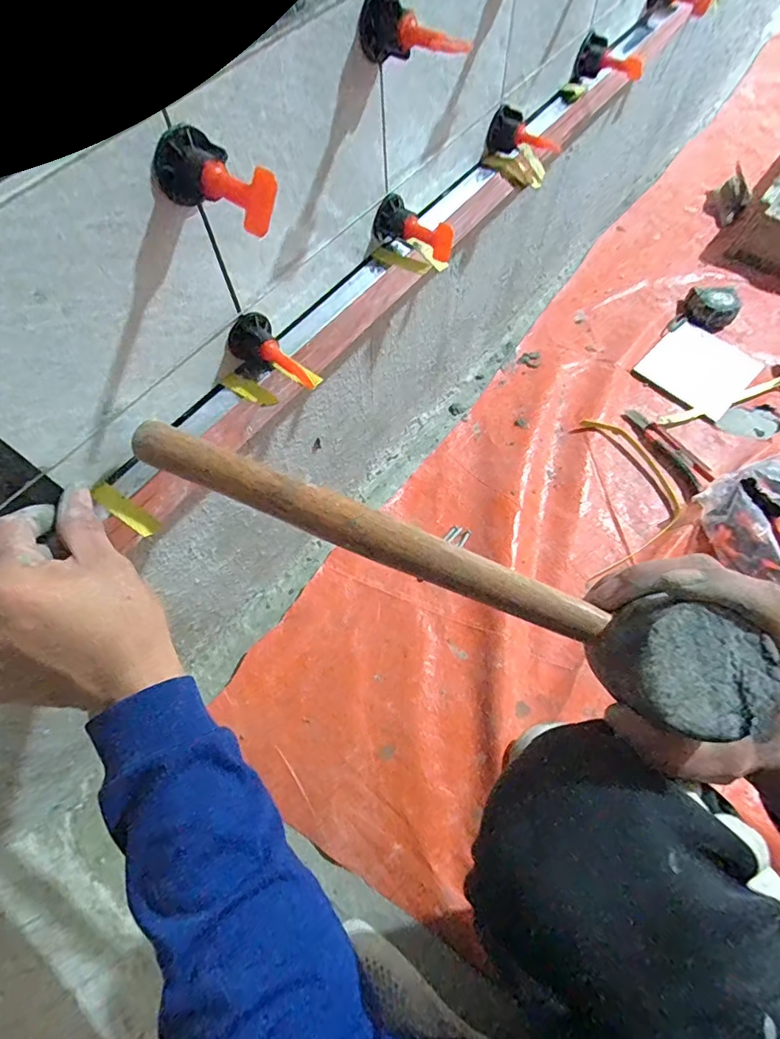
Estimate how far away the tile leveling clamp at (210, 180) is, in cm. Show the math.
Endpoints: (153, 154), (275, 202)
Real span ≈ 6.1 cm
Span in pixels = sqrt((275 - 153)^2 + (202 - 154)^2) = 131 px
Focal length ≈ 510 px
Distance from the camera = focal length * real span / span in pixels = 510 * 6.1 / 131 = 23.7 cm
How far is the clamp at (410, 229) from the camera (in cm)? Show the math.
Endpoints: (375, 214), (453, 239)
Real span ≈ 6.1 cm
Span in pixels = sqrt((453 - 375)^2 + (239 - 214)^2) = 82 px
Distance from the camera = focal length * real span / span in pixels = 510 * 6.1 / 82 = 37.9 cm
